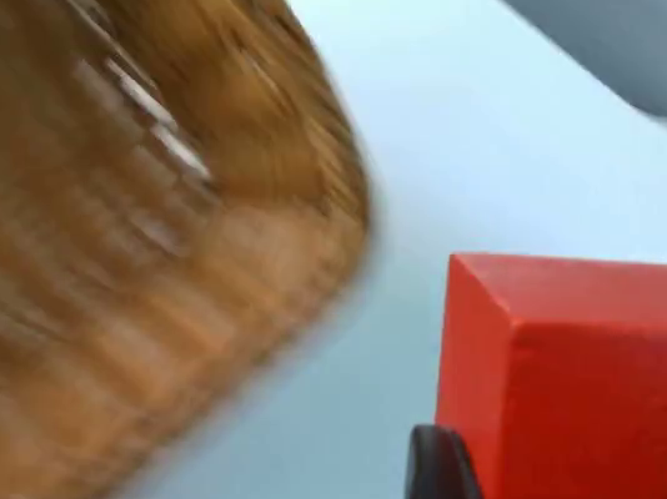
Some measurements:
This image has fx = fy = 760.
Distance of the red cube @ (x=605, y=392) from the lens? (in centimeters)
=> 8.7
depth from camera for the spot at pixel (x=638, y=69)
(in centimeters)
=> 42.7
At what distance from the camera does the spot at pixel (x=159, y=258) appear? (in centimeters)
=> 33.9
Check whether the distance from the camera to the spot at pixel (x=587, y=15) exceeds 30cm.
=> yep
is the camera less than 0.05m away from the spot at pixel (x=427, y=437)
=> nope
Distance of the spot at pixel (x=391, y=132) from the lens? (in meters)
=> 0.378
